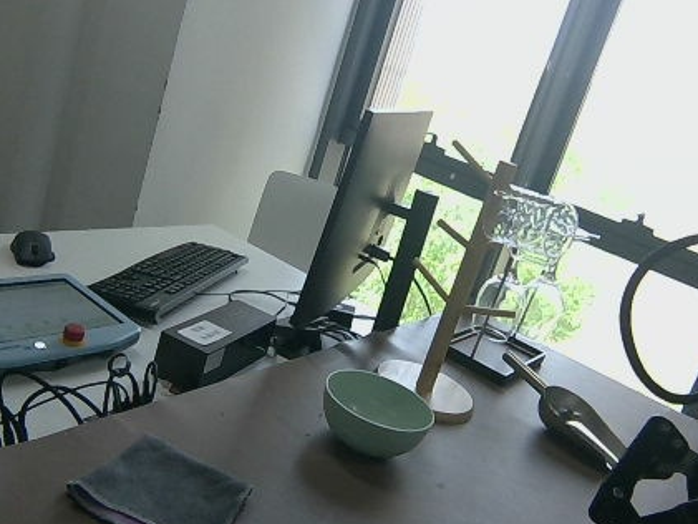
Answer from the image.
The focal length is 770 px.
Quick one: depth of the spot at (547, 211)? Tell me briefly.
Somewhere near 1.00m.
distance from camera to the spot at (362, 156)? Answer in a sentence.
The camera is 1.04m from the spot at (362, 156).
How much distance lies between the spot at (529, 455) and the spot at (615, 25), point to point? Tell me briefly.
Just about 2.17m.
